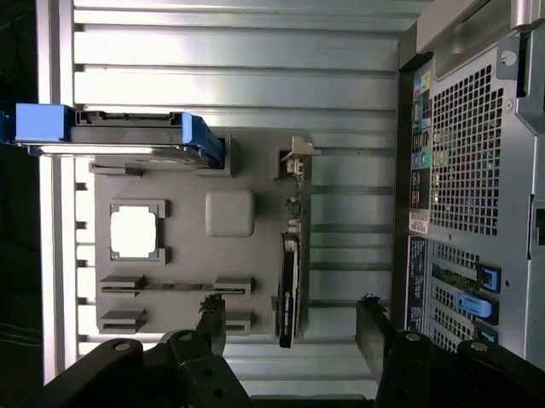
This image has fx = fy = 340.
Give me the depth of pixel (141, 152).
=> Approx. 8 inches.
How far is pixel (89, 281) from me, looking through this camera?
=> Approx. 14 inches.
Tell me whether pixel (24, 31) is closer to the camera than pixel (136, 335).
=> No.
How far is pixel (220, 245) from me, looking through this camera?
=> Approx. 13 inches.
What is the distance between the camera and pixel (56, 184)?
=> Approx. 13 inches.
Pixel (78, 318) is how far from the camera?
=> Approx. 14 inches.
